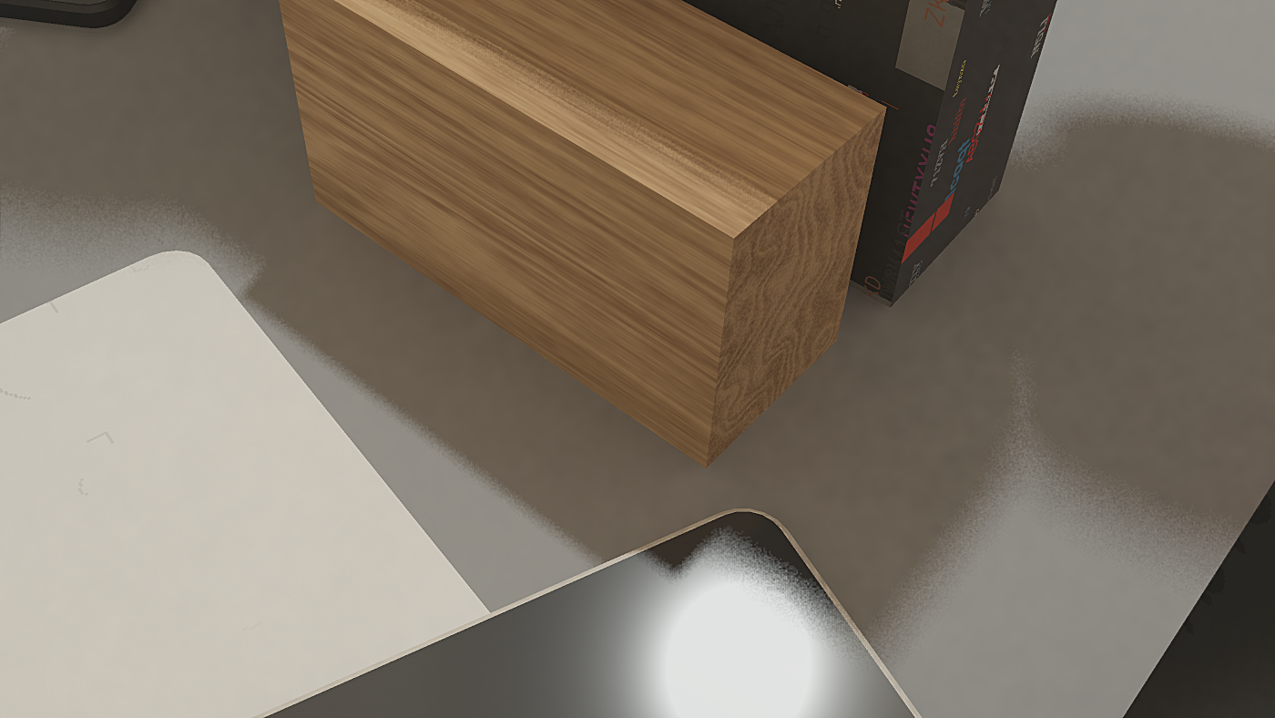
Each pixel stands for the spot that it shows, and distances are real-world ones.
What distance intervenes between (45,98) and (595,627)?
0.24 meters

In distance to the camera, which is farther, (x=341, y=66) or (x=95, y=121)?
(x=95, y=121)

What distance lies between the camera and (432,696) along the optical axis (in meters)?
0.28

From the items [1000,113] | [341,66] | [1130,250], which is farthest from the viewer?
[1130,250]

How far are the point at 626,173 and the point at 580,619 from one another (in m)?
0.09

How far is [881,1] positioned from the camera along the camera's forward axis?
0.31 m

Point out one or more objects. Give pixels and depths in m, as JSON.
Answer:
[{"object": "block", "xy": [599, 187], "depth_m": 0.293}]

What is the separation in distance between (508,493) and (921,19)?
0.14 metres

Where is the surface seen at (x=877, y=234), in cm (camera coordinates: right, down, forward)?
(5.9, -3.1, 35.1)

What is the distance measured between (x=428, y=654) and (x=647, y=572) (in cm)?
4.9

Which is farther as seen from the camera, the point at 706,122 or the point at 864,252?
the point at 864,252

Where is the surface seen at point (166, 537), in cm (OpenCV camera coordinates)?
(-10.4, 3.9, 31.2)

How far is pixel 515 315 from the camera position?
1.140 feet

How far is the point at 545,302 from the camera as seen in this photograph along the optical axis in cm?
33.4

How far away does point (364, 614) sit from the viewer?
0.30 meters

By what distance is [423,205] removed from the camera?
0.35 m

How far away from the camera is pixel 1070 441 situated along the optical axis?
0.34 m

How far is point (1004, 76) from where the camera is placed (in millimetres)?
343
